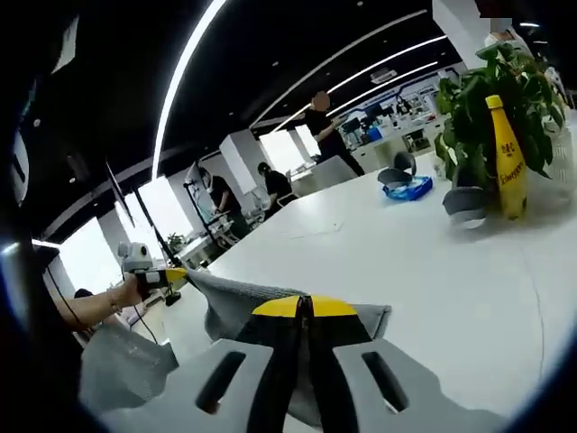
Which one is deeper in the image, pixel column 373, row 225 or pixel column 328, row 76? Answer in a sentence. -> Of the pair pixel column 328, row 76 and pixel column 373, row 225, the one farther out is pixel column 328, row 76.
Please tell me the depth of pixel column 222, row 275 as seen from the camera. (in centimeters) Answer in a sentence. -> Relative to the camera, pixel column 222, row 275 sits at a depth of 70.4 cm.
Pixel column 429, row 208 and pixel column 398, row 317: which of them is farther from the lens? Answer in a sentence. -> Comparing pixel column 429, row 208 with pixel column 398, row 317, the object at greater depth is pixel column 429, row 208.
